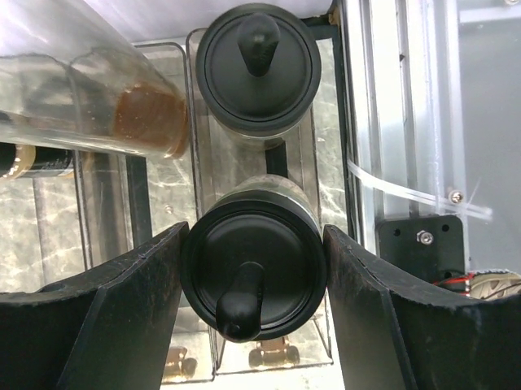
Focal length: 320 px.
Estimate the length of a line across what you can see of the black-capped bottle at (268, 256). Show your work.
Actual size ~ 6.2 cm
Edge pixels: (189, 302), (319, 227)
Size in the image = sqrt((319 - 189)**2 + (302 - 227)**2) = 150 px
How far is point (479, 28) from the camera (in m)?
0.258
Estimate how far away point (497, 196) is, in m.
0.267
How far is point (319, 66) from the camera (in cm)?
15.4
